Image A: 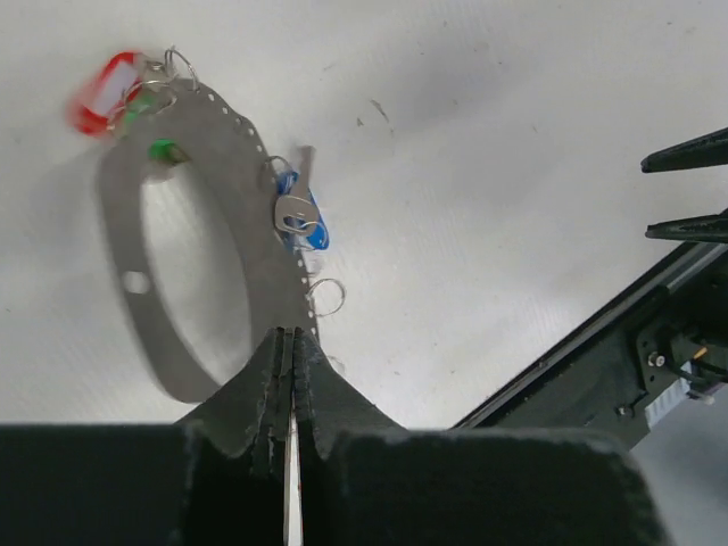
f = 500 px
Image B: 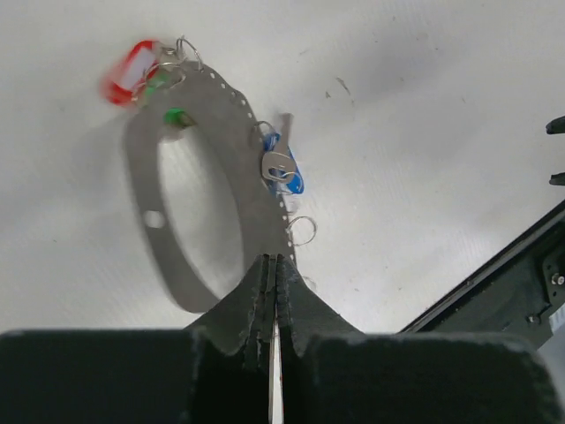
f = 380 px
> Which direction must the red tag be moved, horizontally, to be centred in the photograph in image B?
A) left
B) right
B
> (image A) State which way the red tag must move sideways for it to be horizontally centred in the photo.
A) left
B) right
B
